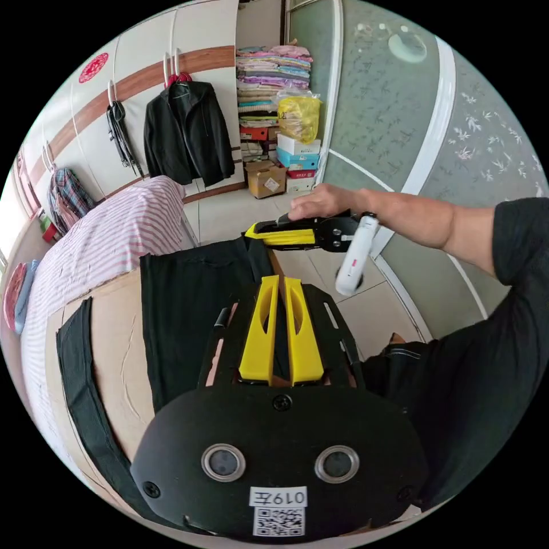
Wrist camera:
Camera distance of point (163, 243)?
A: 0.588 m B: 0.273 m
=> A: 0.588 m
Which has the larger distance to the camera, point (265, 163) or point (163, 342)?
A: point (265, 163) B: point (163, 342)
=> A: point (265, 163)
Which is farther out, point (218, 150) or point (401, 245)?
A: point (218, 150) B: point (401, 245)
=> A: point (218, 150)
depth check: point (404, 267) vs point (231, 219), which is farther
A: point (404, 267) B: point (231, 219)
=> B: point (231, 219)
